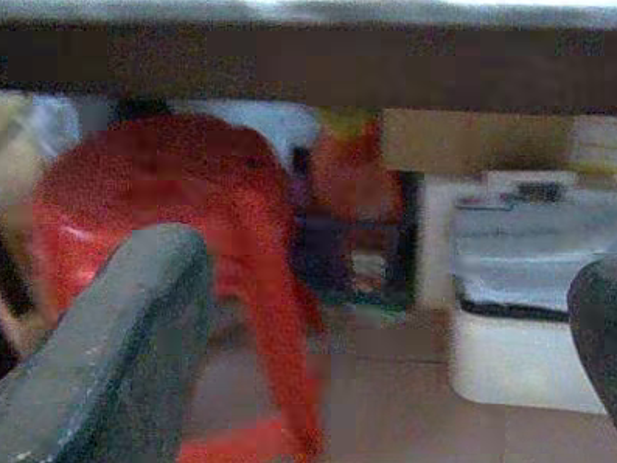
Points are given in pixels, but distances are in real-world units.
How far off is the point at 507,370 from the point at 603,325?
3.041ft

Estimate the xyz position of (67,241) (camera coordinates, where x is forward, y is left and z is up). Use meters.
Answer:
(0.714, 0.264, -0.011)

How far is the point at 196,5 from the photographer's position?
45.7cm

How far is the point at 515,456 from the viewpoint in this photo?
0.927m

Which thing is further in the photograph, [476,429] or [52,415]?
[476,429]

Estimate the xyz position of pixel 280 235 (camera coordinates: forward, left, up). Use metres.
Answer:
(0.761, 0.033, -0.005)

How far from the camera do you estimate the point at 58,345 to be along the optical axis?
0.230ft

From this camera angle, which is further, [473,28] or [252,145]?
[252,145]

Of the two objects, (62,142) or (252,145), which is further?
(62,142)

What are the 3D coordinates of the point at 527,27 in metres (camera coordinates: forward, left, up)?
(0.420, -0.151, 0.141)

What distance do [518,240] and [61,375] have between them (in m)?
0.920

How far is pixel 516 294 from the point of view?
86.8 cm

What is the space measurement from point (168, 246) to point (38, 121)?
1281 millimetres

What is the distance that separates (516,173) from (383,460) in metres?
0.488

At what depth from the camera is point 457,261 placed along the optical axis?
896mm

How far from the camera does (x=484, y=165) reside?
1010mm

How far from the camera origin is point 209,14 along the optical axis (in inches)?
18.12

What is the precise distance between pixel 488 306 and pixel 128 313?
855 millimetres

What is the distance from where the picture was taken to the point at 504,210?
38.61 inches

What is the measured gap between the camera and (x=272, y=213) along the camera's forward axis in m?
0.746

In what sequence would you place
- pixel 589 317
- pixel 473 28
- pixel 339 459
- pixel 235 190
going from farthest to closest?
1. pixel 339 459
2. pixel 235 190
3. pixel 473 28
4. pixel 589 317

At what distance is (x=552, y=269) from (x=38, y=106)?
0.982m

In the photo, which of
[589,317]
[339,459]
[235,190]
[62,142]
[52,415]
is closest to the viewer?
[52,415]
